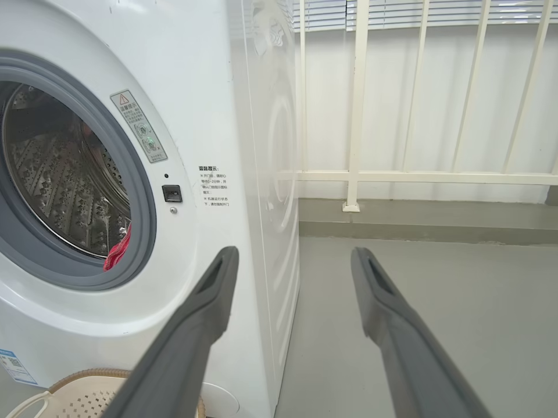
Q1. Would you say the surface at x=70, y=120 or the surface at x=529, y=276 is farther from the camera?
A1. surface at x=529, y=276

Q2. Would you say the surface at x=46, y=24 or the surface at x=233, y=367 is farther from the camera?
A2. surface at x=233, y=367

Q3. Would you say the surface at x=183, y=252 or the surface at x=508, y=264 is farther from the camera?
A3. surface at x=508, y=264

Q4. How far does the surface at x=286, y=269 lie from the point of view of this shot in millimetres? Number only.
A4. 571

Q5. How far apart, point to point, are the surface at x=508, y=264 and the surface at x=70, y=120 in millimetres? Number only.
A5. 1320

